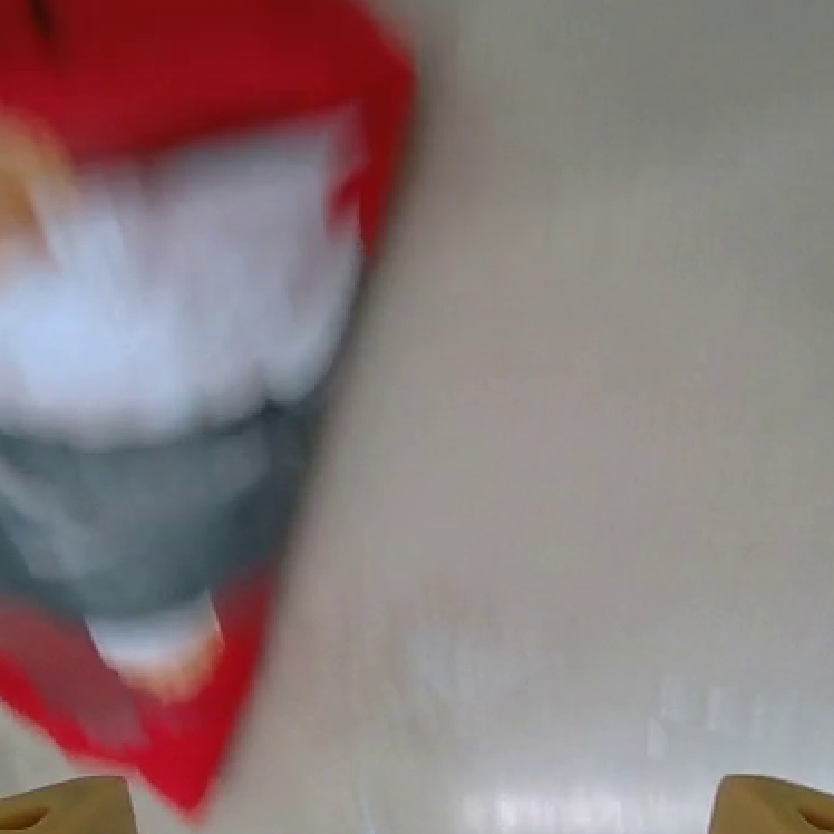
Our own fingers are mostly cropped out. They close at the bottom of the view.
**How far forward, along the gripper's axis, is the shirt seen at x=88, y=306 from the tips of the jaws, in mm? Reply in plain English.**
The approach depth from the fingertips to the shirt seen at x=88, y=306 is about 113 millimetres.

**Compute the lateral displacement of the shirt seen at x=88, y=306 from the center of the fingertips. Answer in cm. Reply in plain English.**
To be in line with the shirt seen at x=88, y=306, the fingertips should slide 7.1 centimetres to the left.

